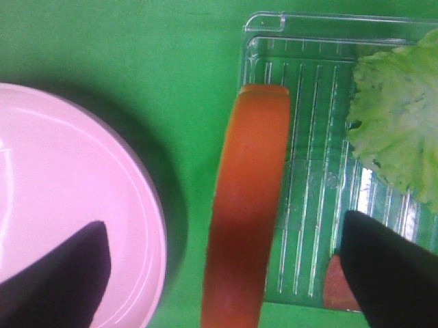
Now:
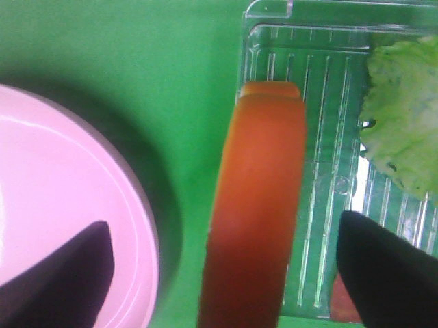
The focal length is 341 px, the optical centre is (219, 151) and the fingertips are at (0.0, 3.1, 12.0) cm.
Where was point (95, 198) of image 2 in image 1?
[109, 191]
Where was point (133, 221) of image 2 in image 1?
[144, 212]
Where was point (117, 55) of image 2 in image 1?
[131, 63]
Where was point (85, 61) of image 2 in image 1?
[102, 68]
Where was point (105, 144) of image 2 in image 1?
[120, 140]
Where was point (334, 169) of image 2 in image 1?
[325, 166]
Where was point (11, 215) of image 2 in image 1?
[29, 208]
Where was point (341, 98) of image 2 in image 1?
[330, 102]
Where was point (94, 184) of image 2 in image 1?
[108, 177]
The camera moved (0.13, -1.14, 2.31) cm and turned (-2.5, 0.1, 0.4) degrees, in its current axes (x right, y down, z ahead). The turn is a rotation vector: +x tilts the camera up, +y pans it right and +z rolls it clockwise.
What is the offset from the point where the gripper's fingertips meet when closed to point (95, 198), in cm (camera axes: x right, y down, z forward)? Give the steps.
Match in image 1: (109, 191)
Lens distortion: small
Corrected for the turn = (109, 191) rotated by (2.5, -0.1, -0.4) degrees = (109, 177)
Disparity in y = 177 - 198 = -21 px
Pixels from centre = 177 - 151 = 26 px
Depth = (focal length · move down - pixels from centre · move ahead) / disparity = (341 · (-1.14) - 26 · 2.31) / (-21) = (-388.74 - 60.06) / (-21) = -448.8 / (-21) = 21.4 cm
Right of the camera = (x - centre x) · depth / focal length = (95 - 219) · 21.4 / 341 = -7.8 cm
Down from the camera = (y - centre y) · depth / focal length = (198 - 151) · 21.4 / 341 = 2.9 cm
Offset = (right, down, depth) - fingertips = (-7.8, 2.9, 21.4) - (0.0, 3.1, 12.0) = (-7.8, -0.2, 9.4) cm
Between the fingers? no
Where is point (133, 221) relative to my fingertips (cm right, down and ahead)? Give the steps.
Match in image 1: (144, 212)
Lens distortion: small
Corrected for the turn = (144, 212) rotated by (2.5, -0.1, -0.4) degrees = (144, 197)
Disparity in y = 197 - 221 = -24 px
Pixels from centre = 197 - 151 = 46 px
Depth = (focal length · move down - pixels from centre · move ahead) / disparity = (341 · (-1.14) - 46 · 2.31) / (-24) = (-388.74 - 106.26) / (-24) = -495 / (-24) = 20.6 cm
Right of the camera = (x - centre x) · depth / focal length = (133 - 219) · 20.6 / 341 = -5.2 cm
Down from the camera = (y - centre y) · depth / focal length = (221 - 151) · 20.6 / 341 = 4.2 cm
Offset = (right, down, depth) - fingertips = (-5.2, 4.2, 20.6) - (0.0, 3.1, 12.0) = (-5.2, 1.1, 8.6) cm
Between the fingers? no
